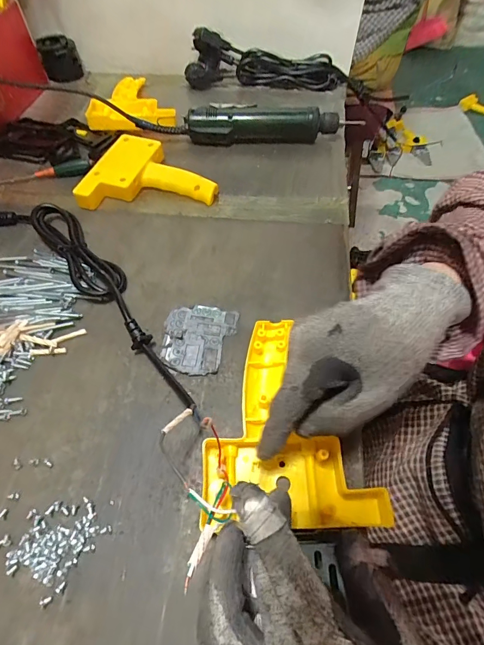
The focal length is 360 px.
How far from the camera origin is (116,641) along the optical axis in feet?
0.732

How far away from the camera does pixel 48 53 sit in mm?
605

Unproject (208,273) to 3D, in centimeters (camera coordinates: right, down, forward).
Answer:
(-3.6, -5.2, 38.5)

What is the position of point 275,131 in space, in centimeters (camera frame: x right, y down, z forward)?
(4.7, -27.2, 51.4)

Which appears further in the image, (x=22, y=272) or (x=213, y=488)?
(x=22, y=272)

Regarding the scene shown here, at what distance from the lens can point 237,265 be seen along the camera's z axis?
0.388 meters

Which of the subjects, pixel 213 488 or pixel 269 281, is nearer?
pixel 213 488

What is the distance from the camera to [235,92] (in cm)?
61.9

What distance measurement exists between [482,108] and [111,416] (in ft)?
7.979

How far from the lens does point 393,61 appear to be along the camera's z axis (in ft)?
3.381

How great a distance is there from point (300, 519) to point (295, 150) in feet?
1.542

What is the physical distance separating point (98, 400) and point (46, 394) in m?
0.047

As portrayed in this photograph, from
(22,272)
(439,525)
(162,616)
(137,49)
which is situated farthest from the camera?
(137,49)

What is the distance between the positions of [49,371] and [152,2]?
22.02 inches

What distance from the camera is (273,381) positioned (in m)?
0.293

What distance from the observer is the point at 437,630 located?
337 millimetres

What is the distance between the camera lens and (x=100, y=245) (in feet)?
1.316

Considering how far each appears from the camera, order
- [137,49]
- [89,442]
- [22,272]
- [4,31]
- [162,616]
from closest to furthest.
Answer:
[162,616] < [89,442] < [22,272] < [4,31] < [137,49]

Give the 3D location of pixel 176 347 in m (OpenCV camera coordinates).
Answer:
(-0.061, 0.023, 0.334)

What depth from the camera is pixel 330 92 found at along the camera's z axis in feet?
2.023

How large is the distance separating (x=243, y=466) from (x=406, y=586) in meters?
0.249

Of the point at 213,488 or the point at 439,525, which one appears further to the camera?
the point at 439,525

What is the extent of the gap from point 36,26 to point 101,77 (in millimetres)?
123
